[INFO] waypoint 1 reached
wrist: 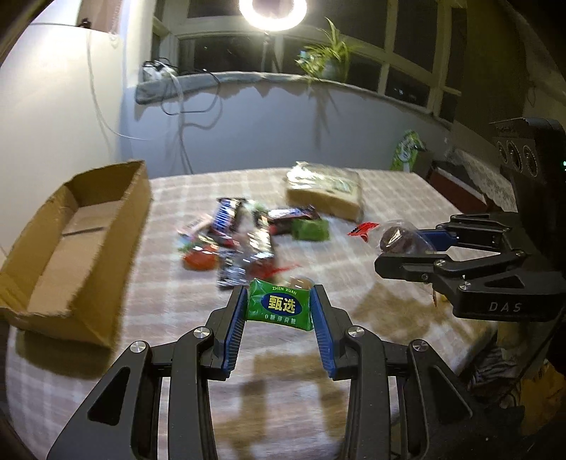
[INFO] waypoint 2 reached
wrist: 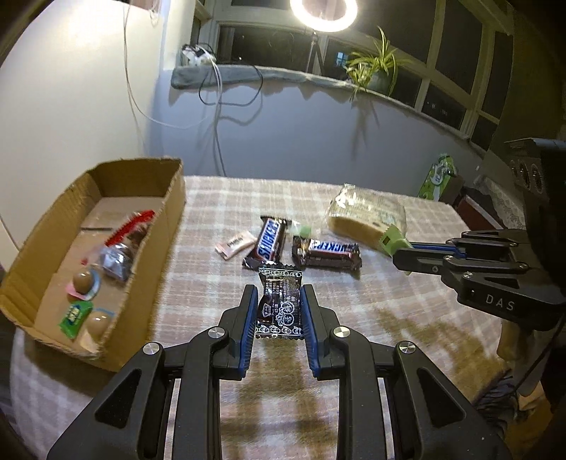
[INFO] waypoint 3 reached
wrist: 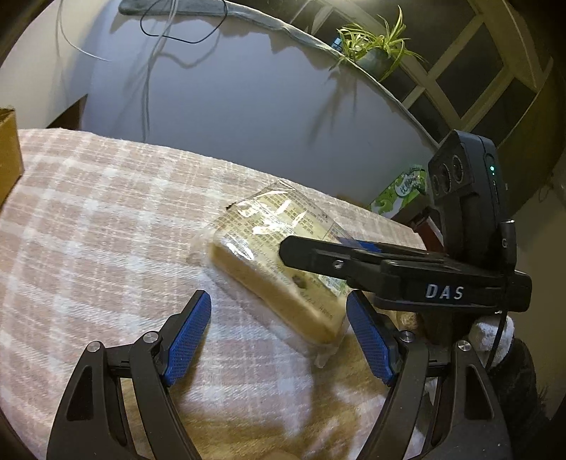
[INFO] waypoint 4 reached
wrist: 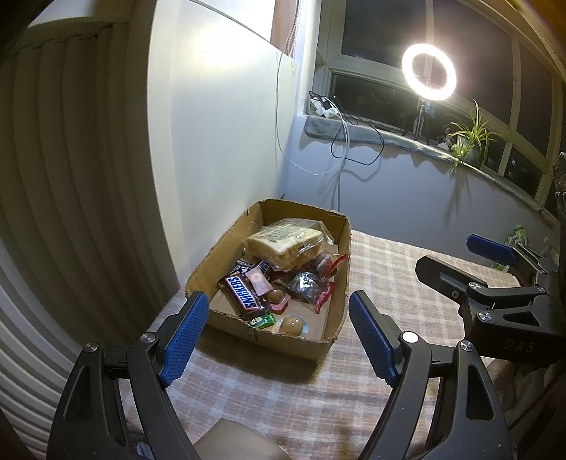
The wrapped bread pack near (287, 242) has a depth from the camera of 27.5 cm.
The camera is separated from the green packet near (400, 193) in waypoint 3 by 75.1 cm.
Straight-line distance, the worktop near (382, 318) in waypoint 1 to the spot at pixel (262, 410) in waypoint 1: 13.2 cm.
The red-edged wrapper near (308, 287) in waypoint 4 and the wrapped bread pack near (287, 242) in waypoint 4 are 6.5 cm apart.
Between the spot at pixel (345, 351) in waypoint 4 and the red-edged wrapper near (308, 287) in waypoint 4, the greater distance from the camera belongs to the red-edged wrapper near (308, 287) in waypoint 4.
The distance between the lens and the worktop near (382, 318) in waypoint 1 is 17.6 cm.
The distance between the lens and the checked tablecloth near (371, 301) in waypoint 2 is 21.4 cm.
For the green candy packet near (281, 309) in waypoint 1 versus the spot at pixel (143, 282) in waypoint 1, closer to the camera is the green candy packet near (281, 309) in waypoint 1.
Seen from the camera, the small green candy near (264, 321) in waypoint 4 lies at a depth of 24.4 cm.
